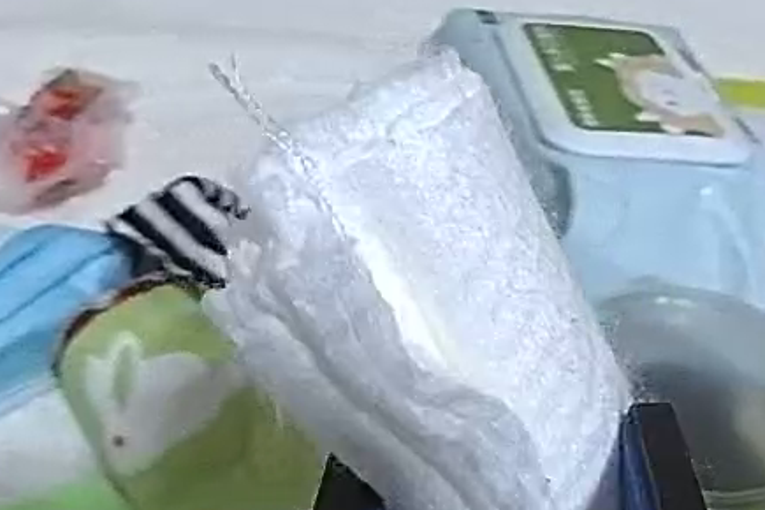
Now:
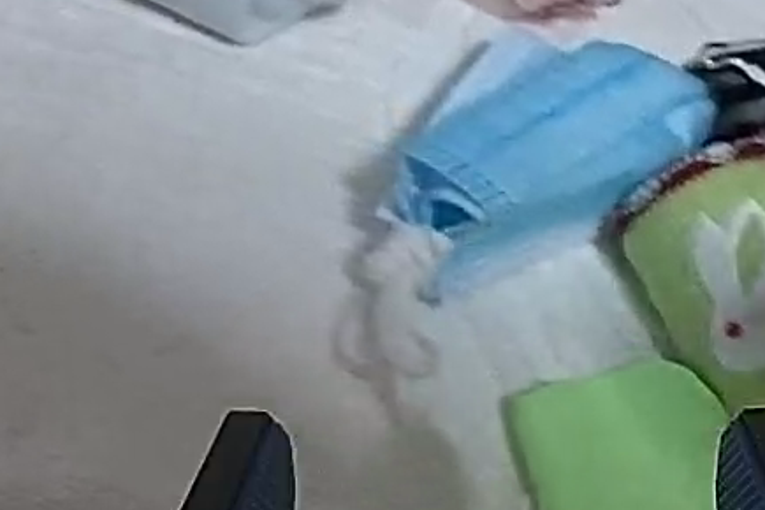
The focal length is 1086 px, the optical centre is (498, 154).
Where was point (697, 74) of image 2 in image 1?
[114, 231]
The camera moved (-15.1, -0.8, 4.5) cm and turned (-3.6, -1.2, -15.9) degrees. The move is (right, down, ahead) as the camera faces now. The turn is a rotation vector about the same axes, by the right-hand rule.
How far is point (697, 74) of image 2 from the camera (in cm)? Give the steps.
Match in image 1: (114, 231)
Lens distortion: too large to triangulate
Depth by eye ~ 25.5 cm
